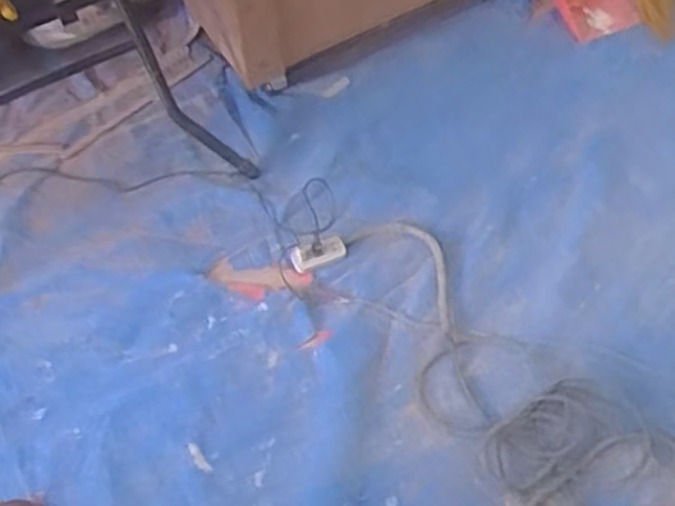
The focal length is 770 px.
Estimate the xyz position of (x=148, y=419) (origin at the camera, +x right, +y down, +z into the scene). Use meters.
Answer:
(-0.382, 0.338, 1.552)

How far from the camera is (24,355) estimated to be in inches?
64.51

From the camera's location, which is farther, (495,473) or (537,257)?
(537,257)

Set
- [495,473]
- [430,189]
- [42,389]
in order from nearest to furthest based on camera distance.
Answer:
[495,473] < [42,389] < [430,189]

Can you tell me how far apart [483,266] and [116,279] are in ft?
2.71

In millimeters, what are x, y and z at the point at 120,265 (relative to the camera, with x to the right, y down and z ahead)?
(-501, 28, 1768)

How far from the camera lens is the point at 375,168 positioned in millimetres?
1790

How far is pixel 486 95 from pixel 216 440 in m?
1.02

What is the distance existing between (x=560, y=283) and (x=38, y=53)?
1473 mm

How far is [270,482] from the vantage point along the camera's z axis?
1482 millimetres

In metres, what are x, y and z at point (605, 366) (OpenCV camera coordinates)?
(0.533, 0.225, 1.545)

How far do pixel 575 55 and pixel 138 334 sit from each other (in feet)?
4.18

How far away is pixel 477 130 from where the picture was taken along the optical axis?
1.83 m

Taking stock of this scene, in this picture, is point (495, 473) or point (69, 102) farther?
point (69, 102)

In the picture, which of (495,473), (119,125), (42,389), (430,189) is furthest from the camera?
(119,125)

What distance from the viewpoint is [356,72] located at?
195.6 cm

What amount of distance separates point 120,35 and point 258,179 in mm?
595

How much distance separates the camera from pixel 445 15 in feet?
6.85

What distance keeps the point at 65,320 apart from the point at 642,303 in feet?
4.04

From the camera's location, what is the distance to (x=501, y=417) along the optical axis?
4.940ft

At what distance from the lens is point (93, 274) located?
1755 mm

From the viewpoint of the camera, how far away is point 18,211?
185.6cm
